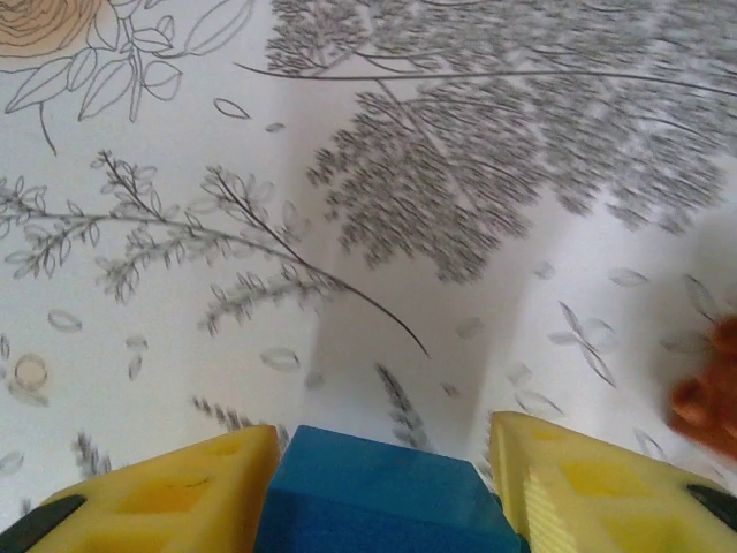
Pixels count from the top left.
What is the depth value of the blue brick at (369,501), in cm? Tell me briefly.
7.3 cm from the camera.
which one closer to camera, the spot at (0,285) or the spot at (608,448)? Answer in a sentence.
The spot at (608,448) is nearer the lens.
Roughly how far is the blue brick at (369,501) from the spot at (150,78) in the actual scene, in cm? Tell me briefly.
About 10.3 cm.
